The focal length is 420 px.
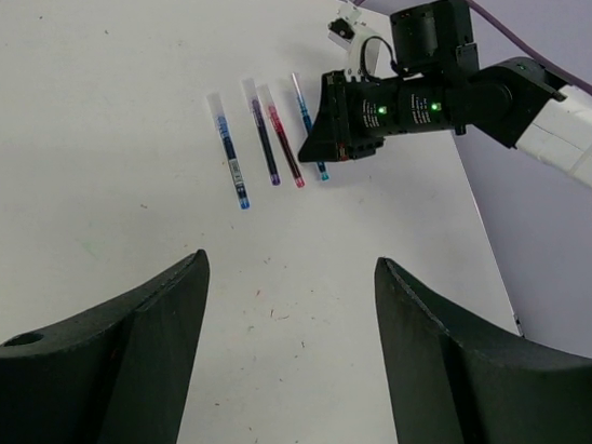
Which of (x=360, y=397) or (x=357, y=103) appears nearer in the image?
(x=357, y=103)

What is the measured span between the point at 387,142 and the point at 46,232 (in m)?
0.495

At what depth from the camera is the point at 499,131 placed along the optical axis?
36.5 centimetres

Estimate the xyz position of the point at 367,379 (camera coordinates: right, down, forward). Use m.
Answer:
(0.088, 0.193, 0.516)

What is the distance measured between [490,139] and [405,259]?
14.19 inches

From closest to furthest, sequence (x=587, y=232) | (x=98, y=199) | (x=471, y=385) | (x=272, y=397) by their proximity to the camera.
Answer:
(x=471, y=385) → (x=98, y=199) → (x=272, y=397) → (x=587, y=232)

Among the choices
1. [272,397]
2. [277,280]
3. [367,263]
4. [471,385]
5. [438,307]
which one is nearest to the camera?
[471,385]

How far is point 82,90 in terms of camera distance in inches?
16.32

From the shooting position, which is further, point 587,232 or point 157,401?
point 587,232

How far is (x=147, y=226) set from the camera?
1.357 ft

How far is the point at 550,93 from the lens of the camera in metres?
0.331

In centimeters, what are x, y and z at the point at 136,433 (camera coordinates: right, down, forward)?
(-3.4, 4.5, 9.0)

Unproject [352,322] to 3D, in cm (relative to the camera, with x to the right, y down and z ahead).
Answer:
(7.1, 12.5, 52.8)

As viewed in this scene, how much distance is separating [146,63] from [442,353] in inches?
18.68

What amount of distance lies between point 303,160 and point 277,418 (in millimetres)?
300

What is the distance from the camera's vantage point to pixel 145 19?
18.82 inches

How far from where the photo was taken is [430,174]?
28.42 inches

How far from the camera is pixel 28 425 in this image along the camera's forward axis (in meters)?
0.059

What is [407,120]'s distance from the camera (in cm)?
42.4

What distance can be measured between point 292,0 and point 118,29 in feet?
0.960

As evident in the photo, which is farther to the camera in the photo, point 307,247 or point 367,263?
point 367,263

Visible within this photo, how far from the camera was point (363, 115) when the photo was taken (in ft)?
1.481

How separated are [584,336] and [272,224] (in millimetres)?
606
